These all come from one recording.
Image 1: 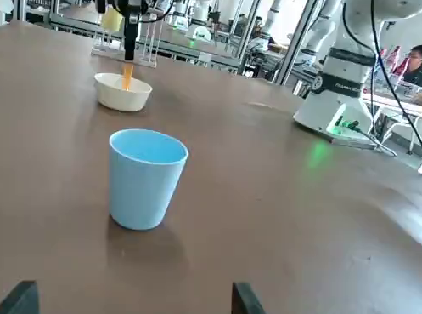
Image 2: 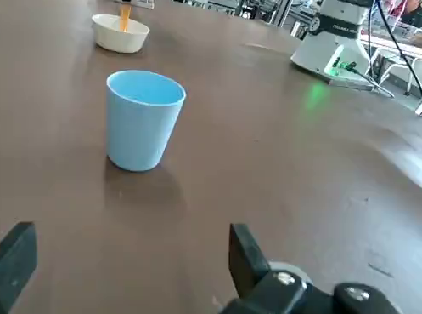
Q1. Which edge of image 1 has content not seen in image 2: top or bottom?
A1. top

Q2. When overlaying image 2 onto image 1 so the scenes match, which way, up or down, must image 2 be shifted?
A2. down

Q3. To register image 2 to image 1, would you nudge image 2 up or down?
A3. down

